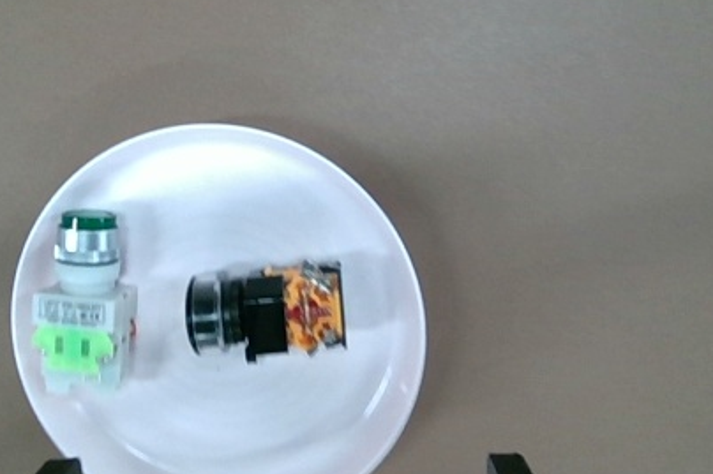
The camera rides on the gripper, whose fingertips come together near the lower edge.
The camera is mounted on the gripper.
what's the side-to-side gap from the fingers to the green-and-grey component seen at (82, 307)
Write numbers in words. left: four inches
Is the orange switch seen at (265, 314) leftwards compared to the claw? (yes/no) yes
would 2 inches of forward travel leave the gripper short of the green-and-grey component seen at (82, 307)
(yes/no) yes
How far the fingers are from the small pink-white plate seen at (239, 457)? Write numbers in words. seven inches
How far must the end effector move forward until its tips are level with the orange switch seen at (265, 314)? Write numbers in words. five inches
